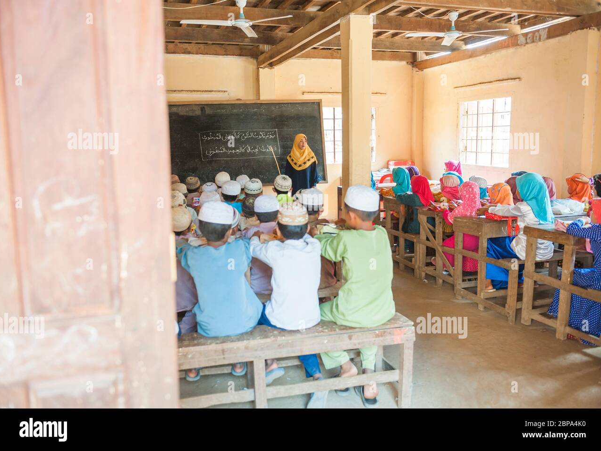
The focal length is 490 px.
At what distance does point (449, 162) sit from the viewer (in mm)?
8099

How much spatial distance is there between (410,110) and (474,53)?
76.4 inches

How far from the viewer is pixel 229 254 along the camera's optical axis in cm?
242

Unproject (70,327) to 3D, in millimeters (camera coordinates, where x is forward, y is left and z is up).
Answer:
(1094, 508, -227)

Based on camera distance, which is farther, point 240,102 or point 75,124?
point 240,102

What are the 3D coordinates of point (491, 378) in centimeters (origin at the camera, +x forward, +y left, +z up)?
(289, -112, -90)

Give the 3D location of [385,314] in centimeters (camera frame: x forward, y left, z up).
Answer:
(253, -43, -46)

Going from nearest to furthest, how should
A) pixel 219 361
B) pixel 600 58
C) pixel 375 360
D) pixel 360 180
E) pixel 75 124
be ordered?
pixel 75 124
pixel 219 361
pixel 375 360
pixel 360 180
pixel 600 58

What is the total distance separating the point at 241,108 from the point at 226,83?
1653 millimetres

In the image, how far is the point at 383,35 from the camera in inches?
325

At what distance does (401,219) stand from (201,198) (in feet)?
7.44

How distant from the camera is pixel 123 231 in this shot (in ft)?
3.57

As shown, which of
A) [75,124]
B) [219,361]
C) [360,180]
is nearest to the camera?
[75,124]

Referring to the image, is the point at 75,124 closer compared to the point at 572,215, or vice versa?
the point at 75,124

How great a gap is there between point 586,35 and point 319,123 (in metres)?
3.59

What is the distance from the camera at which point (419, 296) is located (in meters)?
4.48

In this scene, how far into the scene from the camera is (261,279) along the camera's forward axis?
3138 millimetres

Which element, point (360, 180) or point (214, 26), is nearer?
point (360, 180)

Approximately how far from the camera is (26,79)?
102 centimetres

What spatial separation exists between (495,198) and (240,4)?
3.19 meters

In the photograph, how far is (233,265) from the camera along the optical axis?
7.95 ft

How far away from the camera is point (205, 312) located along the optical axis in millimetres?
2399

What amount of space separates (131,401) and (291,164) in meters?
5.33
